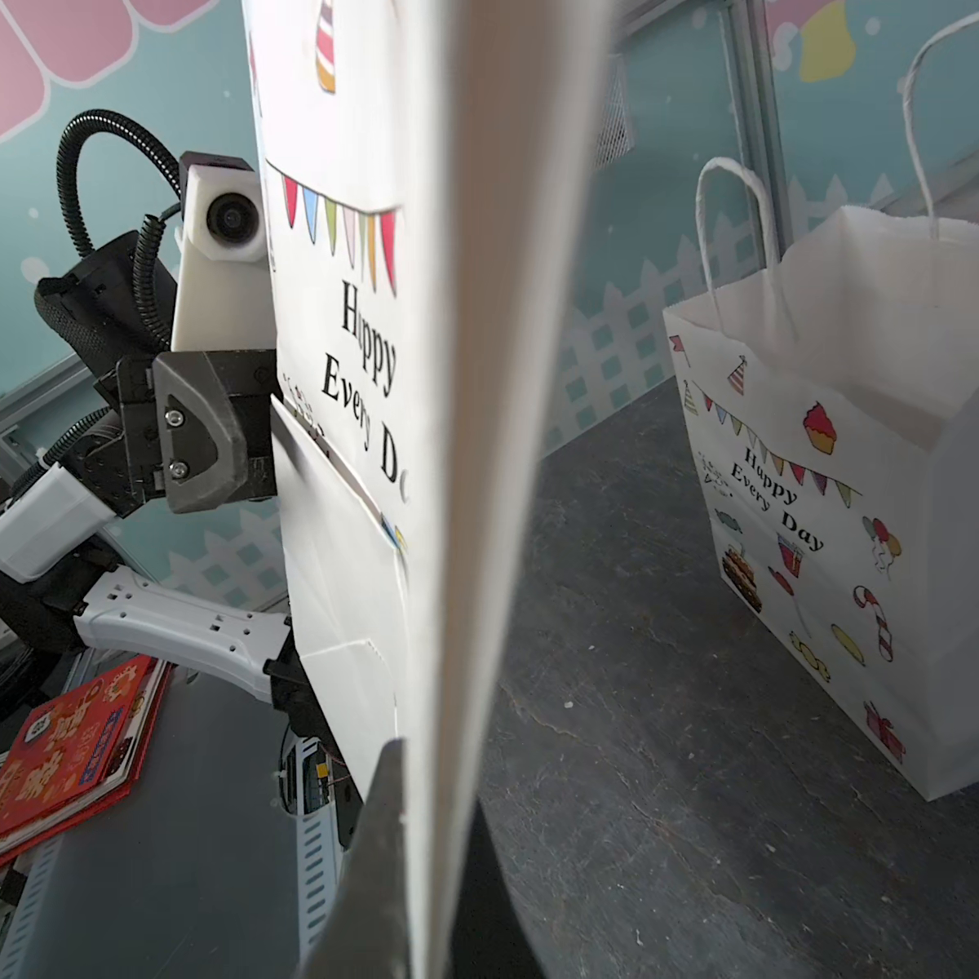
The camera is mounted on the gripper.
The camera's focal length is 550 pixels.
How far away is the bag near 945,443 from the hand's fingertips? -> 255 millimeters
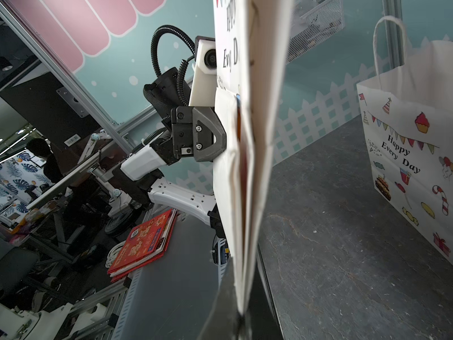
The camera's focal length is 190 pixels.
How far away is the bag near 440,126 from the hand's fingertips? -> 286 millimeters
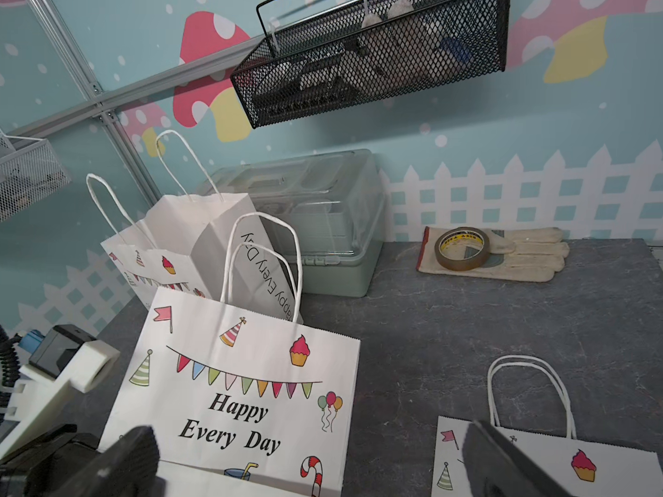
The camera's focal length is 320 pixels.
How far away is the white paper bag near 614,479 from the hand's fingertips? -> 410 millimeters
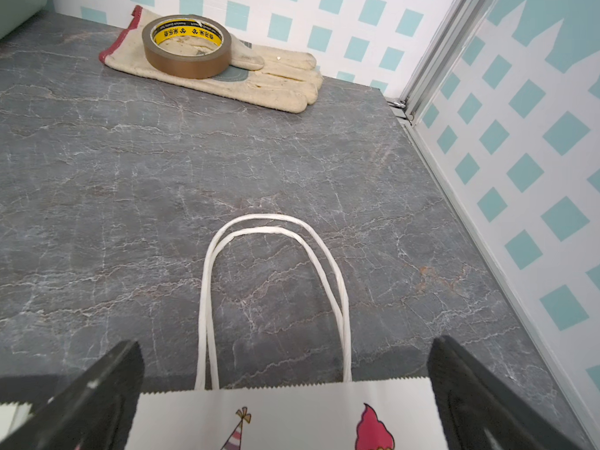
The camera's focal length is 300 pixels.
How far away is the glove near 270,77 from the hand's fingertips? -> 348 millimeters
